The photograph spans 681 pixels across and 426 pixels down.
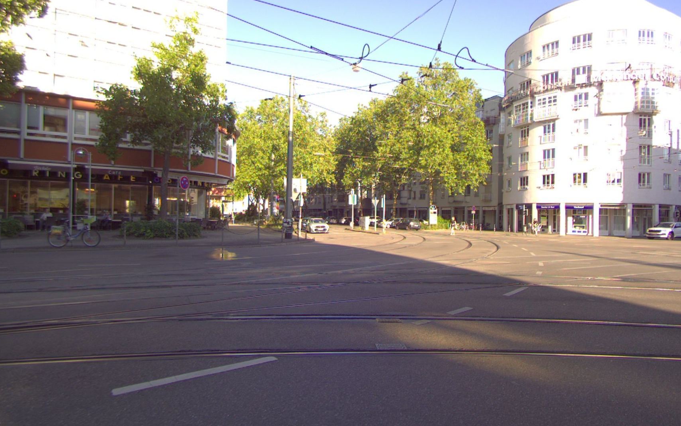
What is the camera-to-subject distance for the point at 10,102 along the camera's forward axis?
868 inches

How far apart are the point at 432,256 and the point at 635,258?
25.5ft

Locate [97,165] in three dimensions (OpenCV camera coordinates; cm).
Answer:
(-1506, -283, 2401)

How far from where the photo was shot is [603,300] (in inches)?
277

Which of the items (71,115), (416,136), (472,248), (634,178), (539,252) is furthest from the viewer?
(416,136)

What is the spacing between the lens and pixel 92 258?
1171 centimetres

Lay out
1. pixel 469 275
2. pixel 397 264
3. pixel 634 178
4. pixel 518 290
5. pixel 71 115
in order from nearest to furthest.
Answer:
1. pixel 518 290
2. pixel 469 275
3. pixel 397 264
4. pixel 71 115
5. pixel 634 178

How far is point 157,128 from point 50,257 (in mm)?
9975

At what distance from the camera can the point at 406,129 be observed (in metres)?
52.5

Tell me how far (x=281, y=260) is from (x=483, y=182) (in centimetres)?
5506

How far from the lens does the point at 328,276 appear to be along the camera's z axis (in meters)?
8.91

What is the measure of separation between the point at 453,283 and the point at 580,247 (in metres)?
14.2

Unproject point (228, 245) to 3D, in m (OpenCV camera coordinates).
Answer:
(-4.99, 1.40, 17.40)

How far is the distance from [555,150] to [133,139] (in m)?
41.8

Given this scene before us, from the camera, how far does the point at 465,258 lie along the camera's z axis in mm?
13693

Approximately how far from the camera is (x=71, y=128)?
76.5 ft

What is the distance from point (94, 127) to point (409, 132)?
37017 mm

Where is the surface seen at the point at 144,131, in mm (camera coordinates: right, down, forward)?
(-11127, -4427, 22065)

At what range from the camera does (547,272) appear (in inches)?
411

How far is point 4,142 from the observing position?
21.8 meters

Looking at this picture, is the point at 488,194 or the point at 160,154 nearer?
the point at 160,154

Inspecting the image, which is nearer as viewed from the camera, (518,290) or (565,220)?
(518,290)
